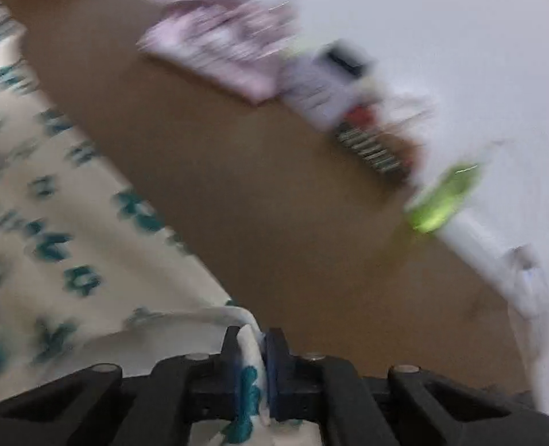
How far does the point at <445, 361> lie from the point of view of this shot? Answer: Roughly 0.274 m.
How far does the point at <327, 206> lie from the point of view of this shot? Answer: Roughly 0.335 m.
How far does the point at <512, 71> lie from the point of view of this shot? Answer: Roughly 0.448 m.
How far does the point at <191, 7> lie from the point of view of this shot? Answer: Roughly 0.416 m.
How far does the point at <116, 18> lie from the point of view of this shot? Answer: Roughly 0.403 m.
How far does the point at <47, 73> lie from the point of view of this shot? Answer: Roughly 0.273 m.
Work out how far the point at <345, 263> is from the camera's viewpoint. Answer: Approximately 0.293 m.
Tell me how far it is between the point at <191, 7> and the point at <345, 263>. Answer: Somewhere around 0.320 m.
